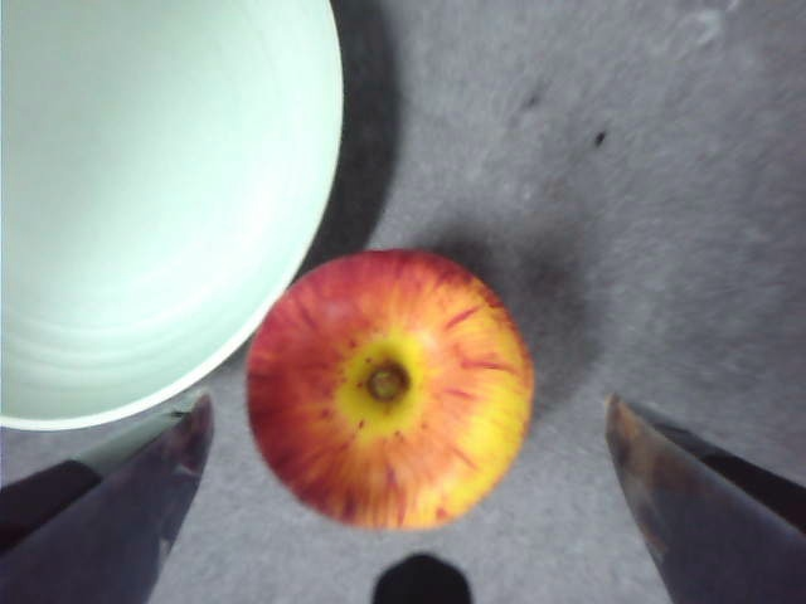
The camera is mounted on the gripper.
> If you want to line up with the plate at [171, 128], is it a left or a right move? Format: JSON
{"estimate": "left"}
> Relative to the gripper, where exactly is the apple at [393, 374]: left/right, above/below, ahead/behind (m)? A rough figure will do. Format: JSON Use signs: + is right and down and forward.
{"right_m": 0.00, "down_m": -0.01, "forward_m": 0.00}
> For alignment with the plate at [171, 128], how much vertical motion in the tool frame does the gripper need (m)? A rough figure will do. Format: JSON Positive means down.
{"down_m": -0.06}
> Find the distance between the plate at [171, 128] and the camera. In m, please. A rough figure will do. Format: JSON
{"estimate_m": 0.20}
